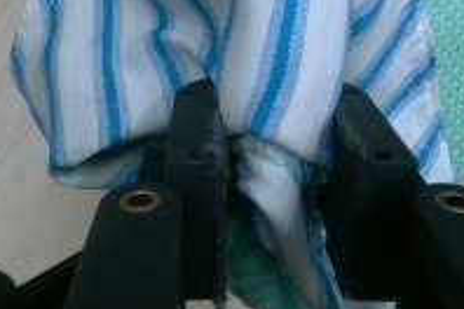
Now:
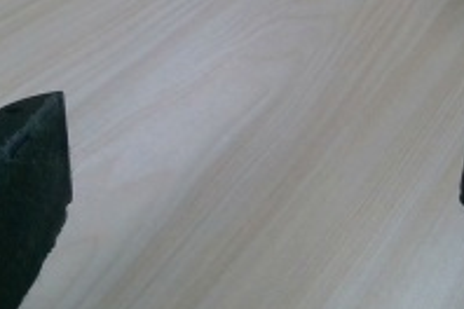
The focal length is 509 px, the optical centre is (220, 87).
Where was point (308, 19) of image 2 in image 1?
out of view
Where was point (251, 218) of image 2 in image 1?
hidden
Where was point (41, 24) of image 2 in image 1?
out of view
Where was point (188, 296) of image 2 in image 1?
hidden
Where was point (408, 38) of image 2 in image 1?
out of view
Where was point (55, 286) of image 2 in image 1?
out of view
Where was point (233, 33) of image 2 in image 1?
out of view
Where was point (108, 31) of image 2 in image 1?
out of view
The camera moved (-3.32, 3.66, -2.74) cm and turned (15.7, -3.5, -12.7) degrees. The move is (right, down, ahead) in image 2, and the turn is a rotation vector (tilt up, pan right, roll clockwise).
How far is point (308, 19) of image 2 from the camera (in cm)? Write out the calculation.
Same point in image 1: out of view, so can't triangulate
Estimated depth ~ 29.6 cm
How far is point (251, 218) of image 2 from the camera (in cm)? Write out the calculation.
Same point in image 1: hidden, so can't triangulate
Estimated depth ~ 22.7 cm
